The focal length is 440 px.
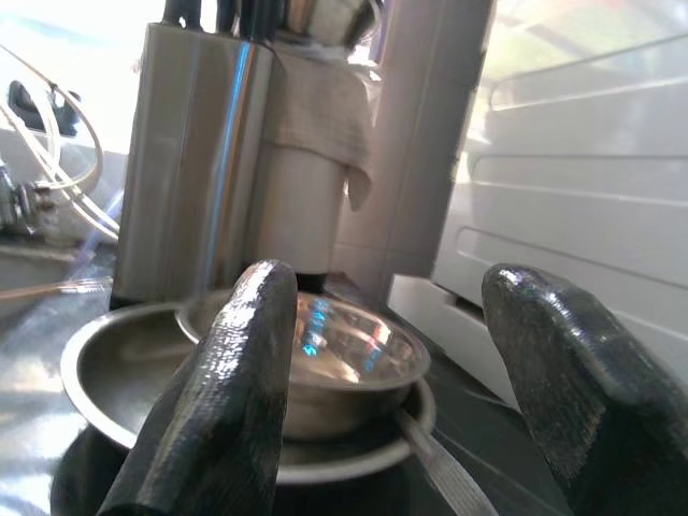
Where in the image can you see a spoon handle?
(452, 477)

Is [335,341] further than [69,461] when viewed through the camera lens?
Yes

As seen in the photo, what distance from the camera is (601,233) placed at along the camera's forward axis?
34.1cm

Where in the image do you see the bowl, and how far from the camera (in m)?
(344, 343), 0.302 m

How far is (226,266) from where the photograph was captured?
1.224 ft

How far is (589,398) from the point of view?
0.202 ft

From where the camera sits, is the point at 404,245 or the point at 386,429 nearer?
the point at 386,429

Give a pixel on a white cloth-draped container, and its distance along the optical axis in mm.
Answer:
(313,183), 492 mm

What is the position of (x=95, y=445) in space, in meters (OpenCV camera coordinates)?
(-0.118, 0.093, 0.202)

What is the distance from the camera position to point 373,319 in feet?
0.980

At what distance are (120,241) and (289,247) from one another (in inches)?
7.18

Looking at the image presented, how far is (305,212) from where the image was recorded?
49.7 centimetres

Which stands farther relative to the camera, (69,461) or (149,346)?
(149,346)

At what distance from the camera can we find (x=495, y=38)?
0.506m

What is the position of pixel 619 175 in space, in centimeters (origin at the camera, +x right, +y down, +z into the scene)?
(21.7, -5.9, 33.4)

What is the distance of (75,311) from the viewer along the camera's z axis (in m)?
0.346

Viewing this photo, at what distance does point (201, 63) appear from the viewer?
34.0cm

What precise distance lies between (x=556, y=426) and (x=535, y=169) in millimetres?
392

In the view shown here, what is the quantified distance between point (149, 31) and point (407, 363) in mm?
324

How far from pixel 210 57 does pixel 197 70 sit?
0.015 metres
